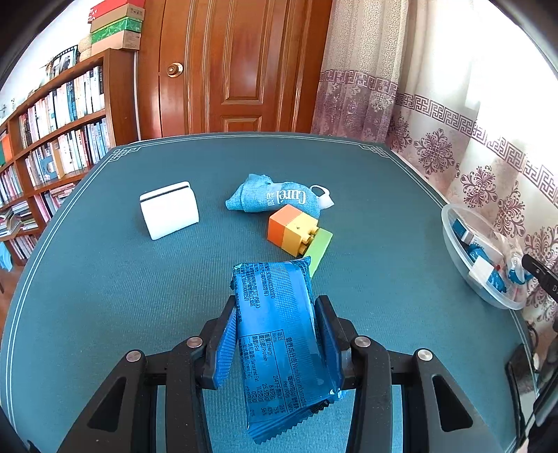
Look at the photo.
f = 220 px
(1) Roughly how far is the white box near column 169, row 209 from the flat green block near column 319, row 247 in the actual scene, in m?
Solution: Roughly 0.155 m.
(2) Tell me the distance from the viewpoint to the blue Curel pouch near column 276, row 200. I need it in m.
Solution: The depth is 0.228 m.
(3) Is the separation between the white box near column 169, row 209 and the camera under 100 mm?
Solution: No
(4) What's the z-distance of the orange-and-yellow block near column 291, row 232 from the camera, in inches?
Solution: It's about 7.8 in away.
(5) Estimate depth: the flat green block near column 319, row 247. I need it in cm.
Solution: 19.0 cm from the camera.
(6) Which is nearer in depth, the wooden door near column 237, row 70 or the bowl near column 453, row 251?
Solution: Going with the bowl.
